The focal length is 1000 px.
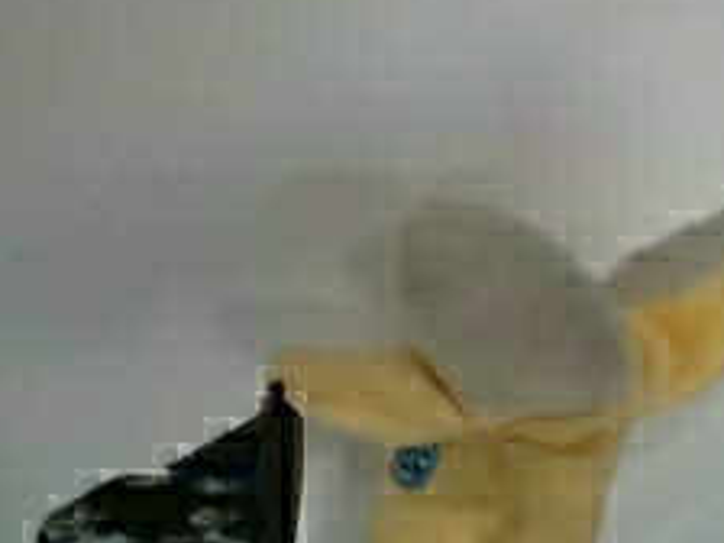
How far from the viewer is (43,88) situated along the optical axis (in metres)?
0.230

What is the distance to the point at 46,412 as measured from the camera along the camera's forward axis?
228mm

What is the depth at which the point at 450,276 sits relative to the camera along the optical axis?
0.232 meters

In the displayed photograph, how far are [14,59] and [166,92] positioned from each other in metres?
0.036

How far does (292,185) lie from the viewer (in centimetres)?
23.3

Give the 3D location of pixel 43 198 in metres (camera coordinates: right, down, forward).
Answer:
(-0.074, -0.017, 0.230)

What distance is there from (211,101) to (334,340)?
0.063 metres

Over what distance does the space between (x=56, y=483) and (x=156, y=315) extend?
4.4 cm

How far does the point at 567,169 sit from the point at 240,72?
3.17 inches

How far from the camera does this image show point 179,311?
231mm

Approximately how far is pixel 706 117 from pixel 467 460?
99 millimetres

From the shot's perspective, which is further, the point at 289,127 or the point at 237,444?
the point at 289,127

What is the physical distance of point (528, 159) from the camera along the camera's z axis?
23.7 cm

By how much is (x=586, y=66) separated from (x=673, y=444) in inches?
3.64

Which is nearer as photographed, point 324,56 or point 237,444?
point 237,444

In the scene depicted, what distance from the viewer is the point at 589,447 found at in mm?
218

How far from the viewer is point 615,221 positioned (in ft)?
0.780

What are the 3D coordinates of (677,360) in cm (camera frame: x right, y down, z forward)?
(6.9, 1.9, 22.1)

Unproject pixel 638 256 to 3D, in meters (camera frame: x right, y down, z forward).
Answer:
(0.065, -0.003, 0.238)

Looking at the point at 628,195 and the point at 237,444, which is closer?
the point at 237,444

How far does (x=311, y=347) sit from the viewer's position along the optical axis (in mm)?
233
